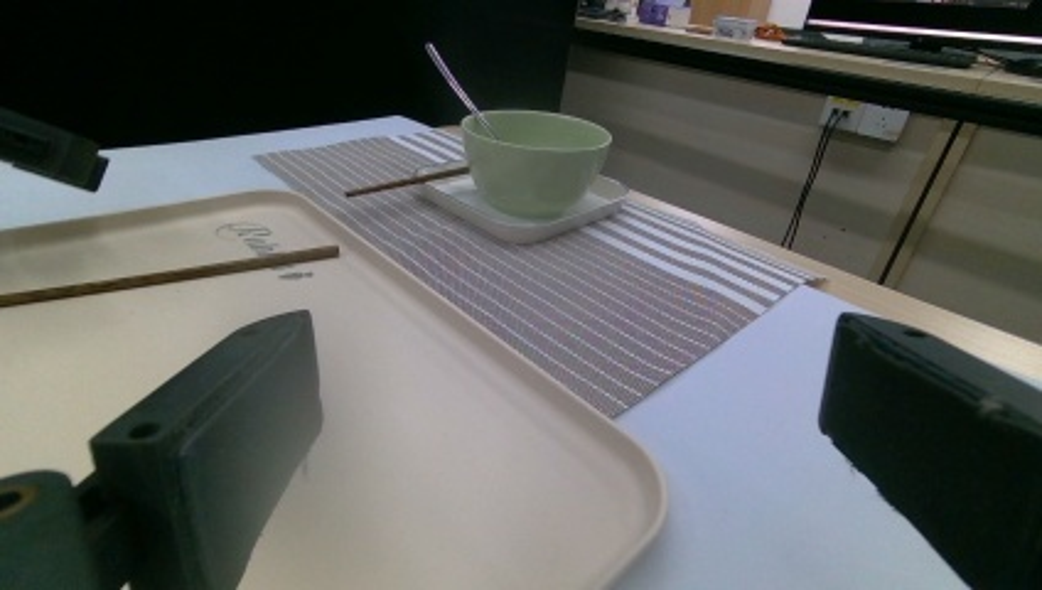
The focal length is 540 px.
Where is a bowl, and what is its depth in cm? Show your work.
Location: (536, 165)
Opposite edges: (468, 164), (603, 164)
Size in the image = 603 - 468 = 135 px
Real size: about 10.5 cm
Depth = focal length * real size / size in the image = 540 * 10.5 / 135 = 42.0 cm
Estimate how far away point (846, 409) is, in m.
0.084
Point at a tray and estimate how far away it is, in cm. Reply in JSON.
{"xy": [475, 485], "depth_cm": 20.8}
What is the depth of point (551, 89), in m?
1.461
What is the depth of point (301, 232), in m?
0.381
